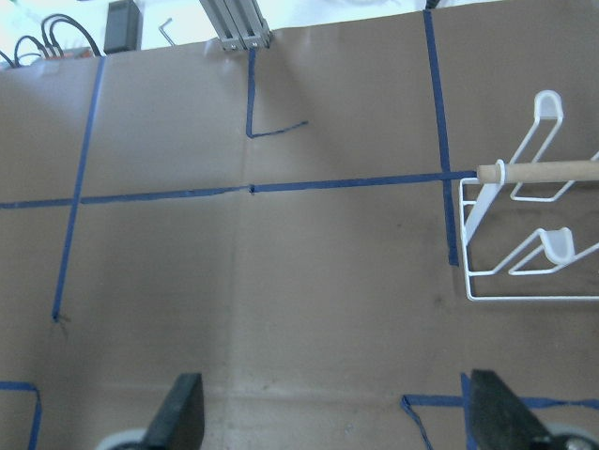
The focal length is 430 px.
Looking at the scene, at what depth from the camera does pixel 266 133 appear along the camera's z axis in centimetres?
56.5

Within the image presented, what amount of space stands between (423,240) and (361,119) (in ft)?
0.563

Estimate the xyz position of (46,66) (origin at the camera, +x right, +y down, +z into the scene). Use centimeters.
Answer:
(-40.4, -25.4, 69.4)

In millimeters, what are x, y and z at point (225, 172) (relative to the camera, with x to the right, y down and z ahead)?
(-95, -68, 562)

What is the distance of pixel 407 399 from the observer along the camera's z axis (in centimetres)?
43.6

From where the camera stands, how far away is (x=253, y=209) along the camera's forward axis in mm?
537

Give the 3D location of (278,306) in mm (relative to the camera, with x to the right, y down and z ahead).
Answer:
(-24, 93, 493)

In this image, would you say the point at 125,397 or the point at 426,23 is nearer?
the point at 125,397

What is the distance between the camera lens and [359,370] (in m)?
0.454

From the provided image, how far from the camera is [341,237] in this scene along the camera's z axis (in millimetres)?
502

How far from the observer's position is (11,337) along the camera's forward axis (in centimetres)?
55.9

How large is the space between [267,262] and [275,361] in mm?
111

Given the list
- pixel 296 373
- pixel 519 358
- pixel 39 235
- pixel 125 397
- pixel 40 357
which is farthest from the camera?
pixel 39 235

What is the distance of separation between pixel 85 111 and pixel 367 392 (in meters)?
0.553

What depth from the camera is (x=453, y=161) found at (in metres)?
0.500

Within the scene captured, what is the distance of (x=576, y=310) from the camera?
0.425 m

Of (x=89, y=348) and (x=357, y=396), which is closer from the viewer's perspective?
(x=357, y=396)

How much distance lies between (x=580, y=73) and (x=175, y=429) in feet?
1.882

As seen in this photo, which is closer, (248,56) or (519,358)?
(519,358)

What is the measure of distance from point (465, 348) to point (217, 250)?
0.299m

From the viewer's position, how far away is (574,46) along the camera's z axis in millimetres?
509

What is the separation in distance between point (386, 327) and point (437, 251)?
10.0 centimetres

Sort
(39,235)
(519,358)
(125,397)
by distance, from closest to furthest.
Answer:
(519,358) < (125,397) < (39,235)
